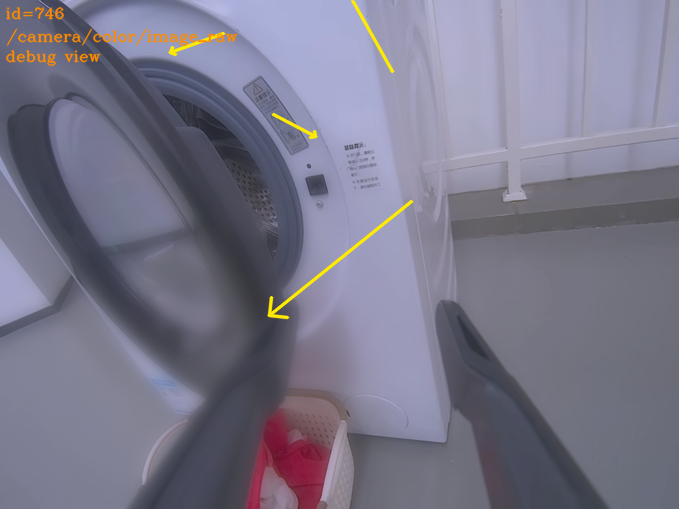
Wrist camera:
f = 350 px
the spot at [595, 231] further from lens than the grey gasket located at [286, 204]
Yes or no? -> yes
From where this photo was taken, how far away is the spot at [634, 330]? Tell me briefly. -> The distance between the lens and the spot at [634, 330] is 59.0 cm.
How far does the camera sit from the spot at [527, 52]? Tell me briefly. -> The spot at [527, 52] has a depth from the camera of 84.7 cm.
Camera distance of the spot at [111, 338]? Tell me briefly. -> The range from the camera to the spot at [111, 338] is 111.8 cm.
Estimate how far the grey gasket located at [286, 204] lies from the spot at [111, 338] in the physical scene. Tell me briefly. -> Straight-line distance, the spot at [111, 338] to the grey gasket located at [286, 204]: 103.6 cm.
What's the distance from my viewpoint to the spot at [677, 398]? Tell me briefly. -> In camera coordinates, the spot at [677, 398] has a depth of 46.6 cm.
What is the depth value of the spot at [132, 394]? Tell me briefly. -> From the lens, the spot at [132, 394] is about 84.5 cm away.
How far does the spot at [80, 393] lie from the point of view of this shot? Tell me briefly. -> Looking through the camera, the spot at [80, 393] is about 90.9 cm away.
